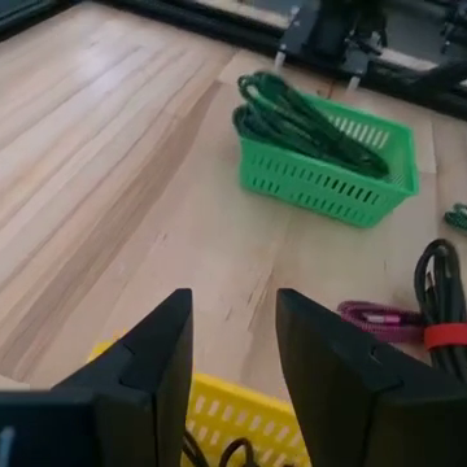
Q: In the wrist camera image, what side-to-side and up-down translation aligns the tool tip with the red strap?
A. 151 mm right; 93 mm up B. 151 mm left; 93 mm up C. 151 mm left; 93 mm down D. 151 mm right; 93 mm down
A: D. 151 mm right; 93 mm down
Q: Is the yellow basket at pixel (231, 414) within a radius of 150 mm around the gripper fingertips?
A. No B. Yes
A: B. Yes
Q: For the next grasp on the green basket at pixel (356, 199), shift left or shift right?
A. right B. left
A: A. right
Q: How far in front of the tool tip does the green basket at pixel (356, 199) sit along the tool axis, ignoring sideways offset?
A. 245 mm B. 127 mm
A: A. 245 mm
